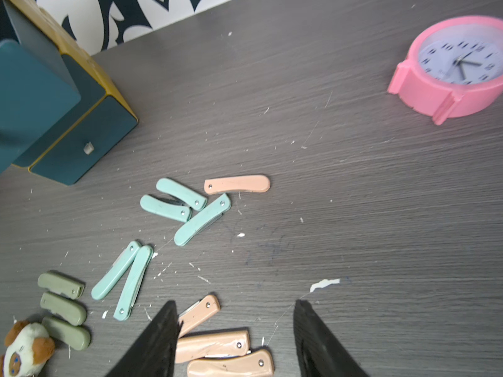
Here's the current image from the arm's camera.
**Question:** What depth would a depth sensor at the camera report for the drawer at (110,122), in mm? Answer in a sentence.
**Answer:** That's 384 mm.

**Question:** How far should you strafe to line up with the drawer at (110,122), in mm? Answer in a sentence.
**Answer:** That's 243 mm to the left.

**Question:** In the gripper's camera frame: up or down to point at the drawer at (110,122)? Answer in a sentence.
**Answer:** The gripper should go up.

